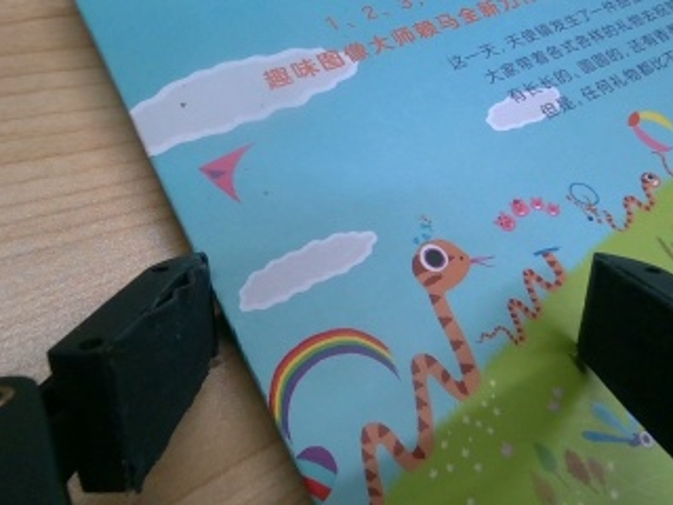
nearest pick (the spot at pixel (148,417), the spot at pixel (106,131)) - The spot at pixel (148,417).
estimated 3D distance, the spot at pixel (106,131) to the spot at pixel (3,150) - 0.9 inches.
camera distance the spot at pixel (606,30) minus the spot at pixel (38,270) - 1.5 inches.
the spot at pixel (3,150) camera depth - 4.4 inches.
